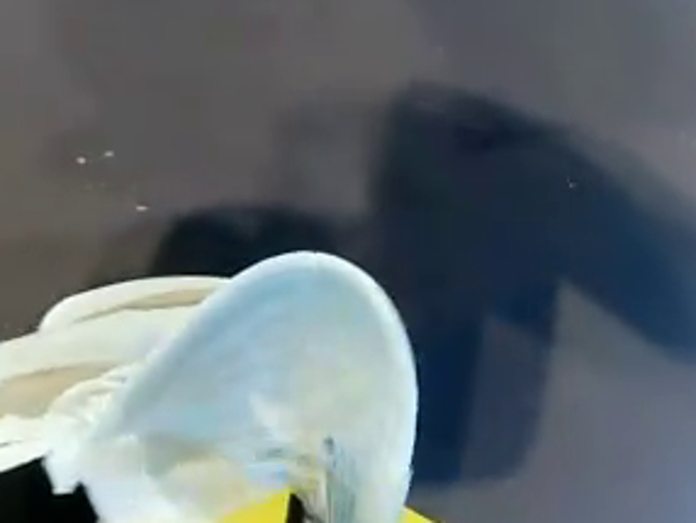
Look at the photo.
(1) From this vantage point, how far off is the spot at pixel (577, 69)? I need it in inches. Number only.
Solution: 10.2
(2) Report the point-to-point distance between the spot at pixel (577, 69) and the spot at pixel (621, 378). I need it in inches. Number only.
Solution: 6.9
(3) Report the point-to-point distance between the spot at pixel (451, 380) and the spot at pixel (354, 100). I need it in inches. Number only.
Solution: 5.1
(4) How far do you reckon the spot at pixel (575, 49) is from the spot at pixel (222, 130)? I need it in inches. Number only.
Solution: 8.1
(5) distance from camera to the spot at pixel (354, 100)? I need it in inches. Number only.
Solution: 8.5
